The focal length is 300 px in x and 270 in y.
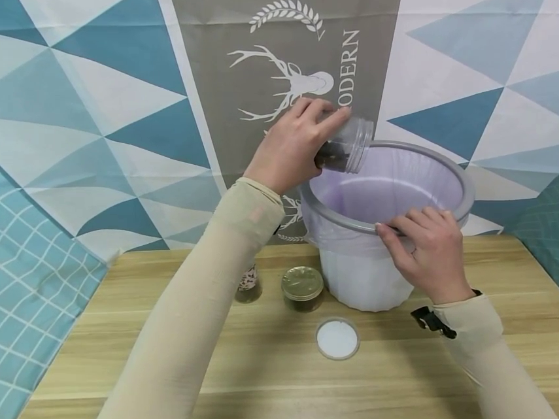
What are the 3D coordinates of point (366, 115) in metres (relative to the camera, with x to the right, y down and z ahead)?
(0.154, -0.185, 0.528)

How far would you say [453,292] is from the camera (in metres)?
0.338

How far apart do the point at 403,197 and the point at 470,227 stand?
0.919ft

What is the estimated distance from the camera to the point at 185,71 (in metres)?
0.450

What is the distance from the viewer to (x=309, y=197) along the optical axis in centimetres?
45.1

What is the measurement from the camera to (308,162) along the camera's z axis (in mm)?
364

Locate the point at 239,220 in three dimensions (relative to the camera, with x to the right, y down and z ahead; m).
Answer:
(-0.041, 0.013, 0.319)

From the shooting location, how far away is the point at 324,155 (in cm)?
38.7

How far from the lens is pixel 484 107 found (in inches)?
19.62

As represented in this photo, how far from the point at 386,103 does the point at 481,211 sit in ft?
1.456

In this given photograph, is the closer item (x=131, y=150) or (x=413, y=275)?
(x=413, y=275)

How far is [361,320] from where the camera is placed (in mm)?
583

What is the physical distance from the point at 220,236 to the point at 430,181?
0.399 m

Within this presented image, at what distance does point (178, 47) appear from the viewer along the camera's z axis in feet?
1.402

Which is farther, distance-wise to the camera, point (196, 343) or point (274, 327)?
point (274, 327)

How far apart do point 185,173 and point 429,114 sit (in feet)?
1.512

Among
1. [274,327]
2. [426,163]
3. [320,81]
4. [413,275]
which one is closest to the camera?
[413,275]

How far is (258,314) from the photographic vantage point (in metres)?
0.605

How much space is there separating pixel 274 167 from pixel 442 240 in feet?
0.700

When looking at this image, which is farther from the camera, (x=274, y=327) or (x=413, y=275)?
(x=274, y=327)

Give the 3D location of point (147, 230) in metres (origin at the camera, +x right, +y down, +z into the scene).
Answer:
(-0.306, 0.055, 0.734)

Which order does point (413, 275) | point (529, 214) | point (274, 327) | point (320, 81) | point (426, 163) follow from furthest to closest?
1. point (529, 214)
2. point (274, 327)
3. point (426, 163)
4. point (320, 81)
5. point (413, 275)

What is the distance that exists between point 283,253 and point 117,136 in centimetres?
43.1
